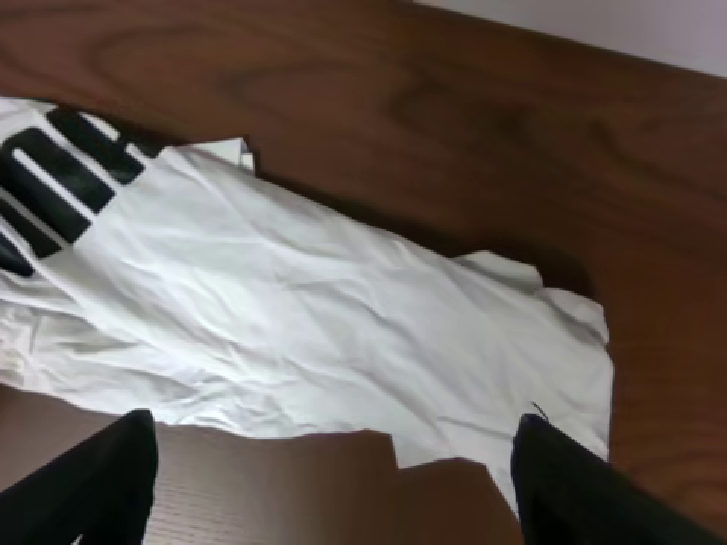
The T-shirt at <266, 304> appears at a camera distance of 35.0 cm.
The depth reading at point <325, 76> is 39.3 cm.
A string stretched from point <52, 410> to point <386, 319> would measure 25.2 cm.
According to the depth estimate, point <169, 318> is 35.4 cm from the camera.
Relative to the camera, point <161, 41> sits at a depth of 38.0 cm.
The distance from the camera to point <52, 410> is 34.5 cm.
